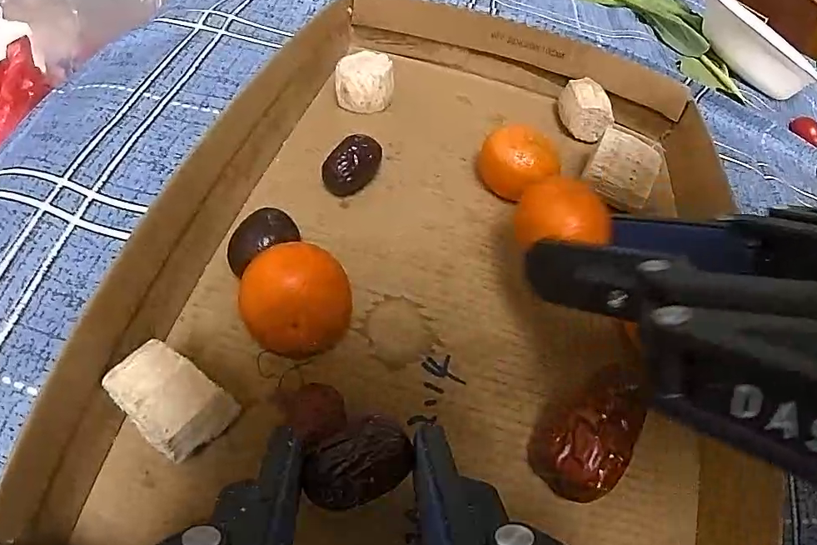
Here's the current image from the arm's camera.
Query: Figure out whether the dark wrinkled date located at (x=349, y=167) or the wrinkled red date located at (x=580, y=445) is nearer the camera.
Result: That's the wrinkled red date.
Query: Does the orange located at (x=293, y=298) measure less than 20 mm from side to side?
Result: nope
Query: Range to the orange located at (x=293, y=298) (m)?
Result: It's about 0.139 m away.
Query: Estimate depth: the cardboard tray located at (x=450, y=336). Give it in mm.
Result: It's 167 mm away.
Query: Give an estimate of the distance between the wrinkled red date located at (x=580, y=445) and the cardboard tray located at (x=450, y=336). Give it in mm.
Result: I get 58 mm.
